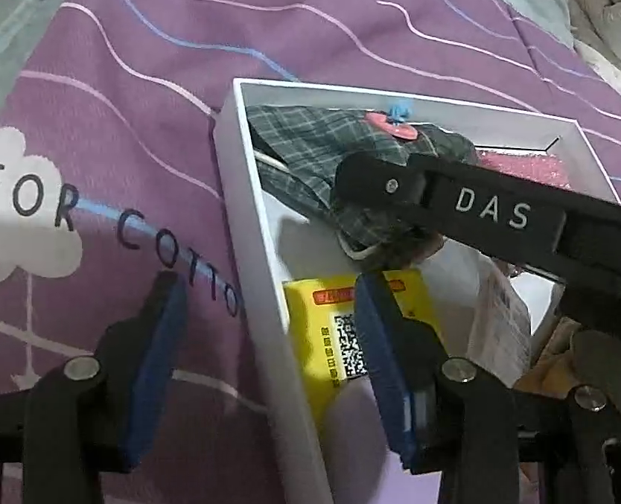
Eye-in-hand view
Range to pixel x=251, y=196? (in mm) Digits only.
157
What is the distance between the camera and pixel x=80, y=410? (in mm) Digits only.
68
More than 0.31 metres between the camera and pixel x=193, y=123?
no
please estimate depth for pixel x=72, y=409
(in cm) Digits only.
6.7
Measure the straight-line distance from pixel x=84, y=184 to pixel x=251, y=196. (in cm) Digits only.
5.7
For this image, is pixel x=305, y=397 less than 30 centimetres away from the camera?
yes
